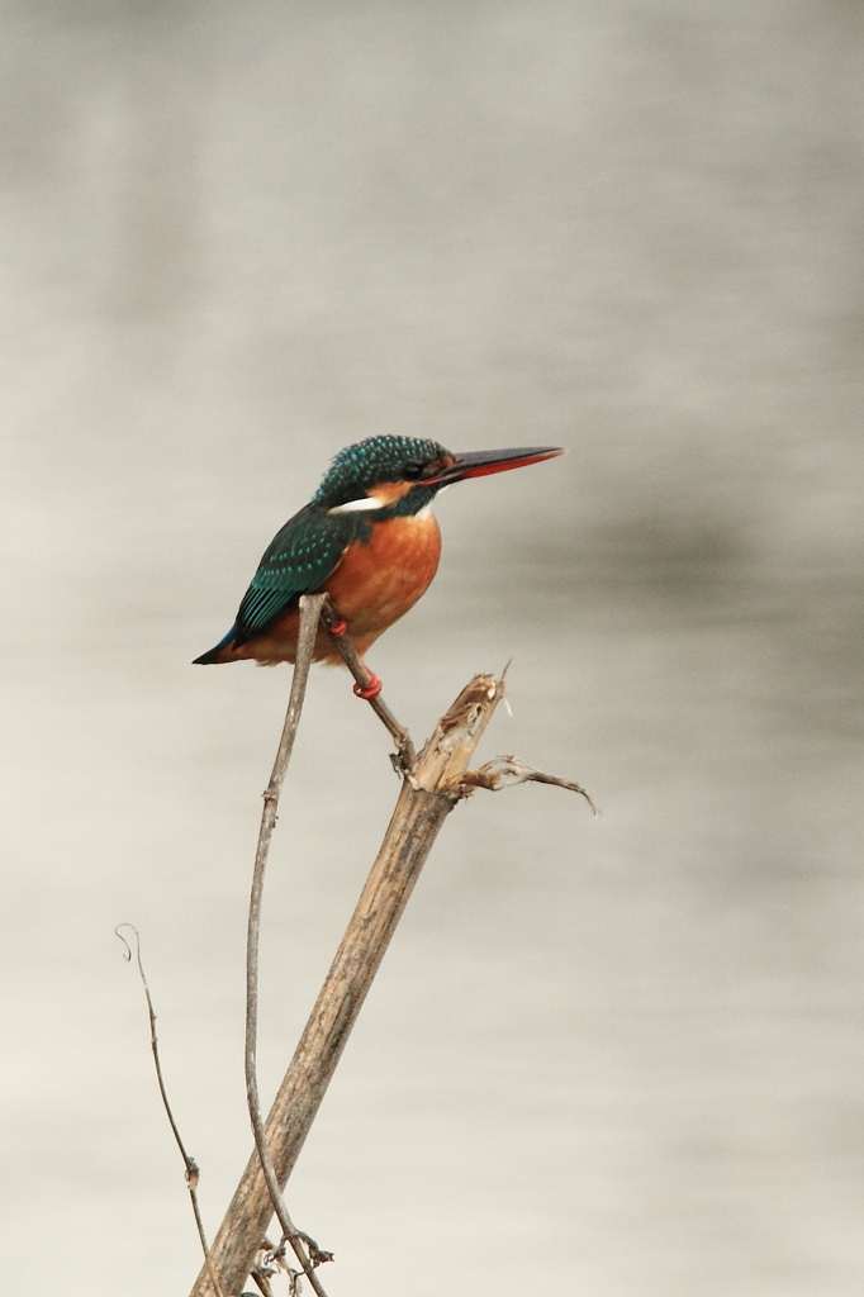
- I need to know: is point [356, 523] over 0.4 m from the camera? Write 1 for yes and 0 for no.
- 1
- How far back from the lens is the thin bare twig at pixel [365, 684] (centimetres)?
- Maybe 67.9 cm.
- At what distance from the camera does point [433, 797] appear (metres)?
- 0.641 m.
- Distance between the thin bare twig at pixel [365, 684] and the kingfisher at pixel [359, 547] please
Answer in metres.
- ~0.052 m
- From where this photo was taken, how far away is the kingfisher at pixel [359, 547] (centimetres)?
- It's about 69.7 cm away.
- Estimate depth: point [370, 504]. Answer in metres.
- Estimated at 0.712 m.
